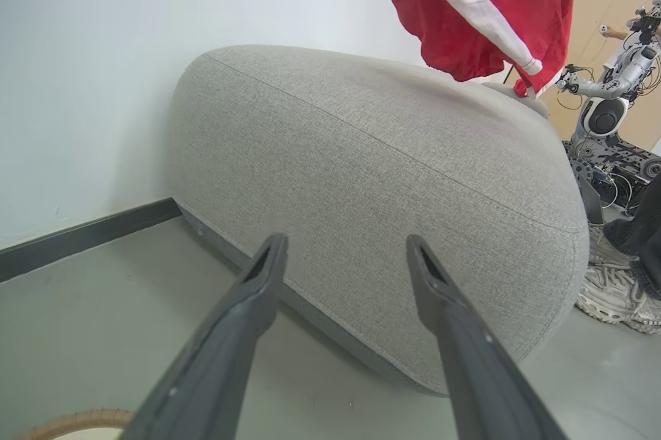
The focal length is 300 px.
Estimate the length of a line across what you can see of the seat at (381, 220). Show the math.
True span ≈ 52.4 cm
Opposite edges: (166, 173), (586, 265)
Span in the image = √((586 − 166)² + (265 − 173)²) = 430 px
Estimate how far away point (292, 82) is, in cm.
33.3
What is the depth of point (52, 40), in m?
0.293
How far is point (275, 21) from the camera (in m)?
0.498
